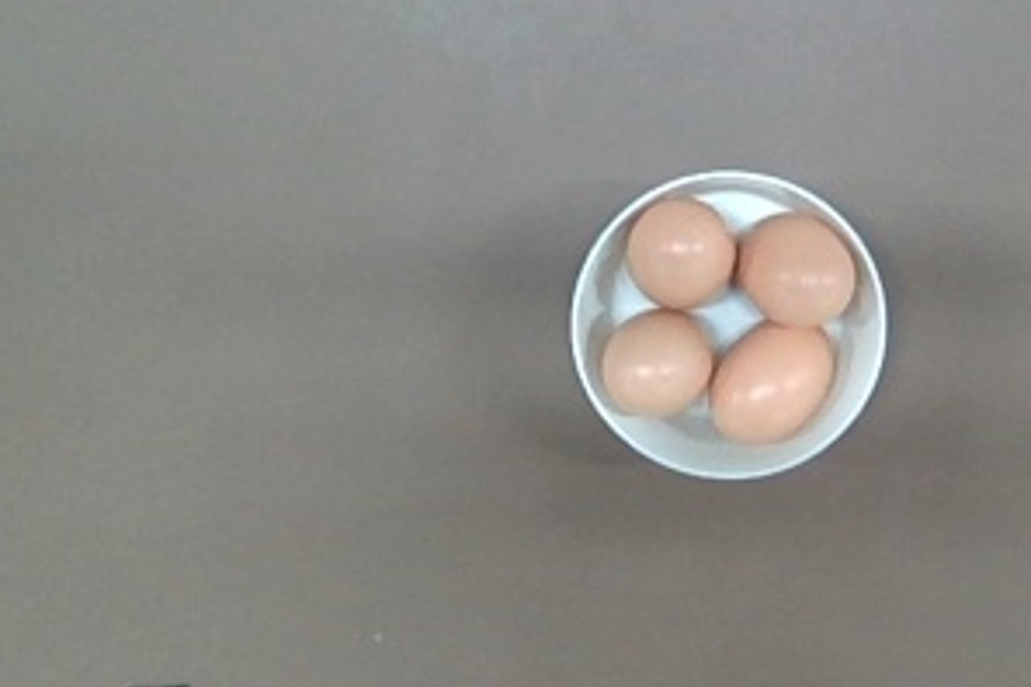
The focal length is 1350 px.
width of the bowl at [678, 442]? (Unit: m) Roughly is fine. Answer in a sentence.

That'd be about 0.12 meters.

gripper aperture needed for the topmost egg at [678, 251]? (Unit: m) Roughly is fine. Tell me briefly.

roughly 0.04 meters

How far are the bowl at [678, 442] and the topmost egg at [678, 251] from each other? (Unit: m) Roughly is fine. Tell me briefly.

0.08 meters

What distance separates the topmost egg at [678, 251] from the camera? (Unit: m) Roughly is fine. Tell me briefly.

Somewhere near 0.50 meters.

